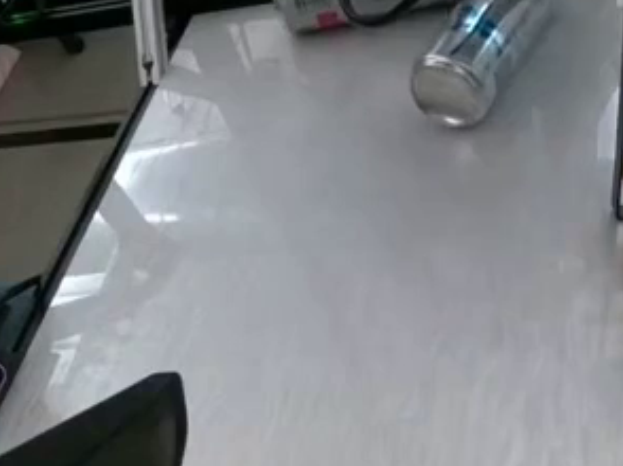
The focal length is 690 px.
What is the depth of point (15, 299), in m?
0.449
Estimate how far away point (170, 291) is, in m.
0.445
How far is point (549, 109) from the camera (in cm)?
46.8
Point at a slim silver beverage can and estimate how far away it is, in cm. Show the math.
Location: (473, 58)
Endpoints: (453, 9), (524, 59)
Apparent span = √((524 − 453)² + (59 − 9)²) = 87 px
Physical span ≈ 6.0 cm
Distance = focal length × physical span / apparent span = 690 × 6.0 / 87 = 47.6 cm
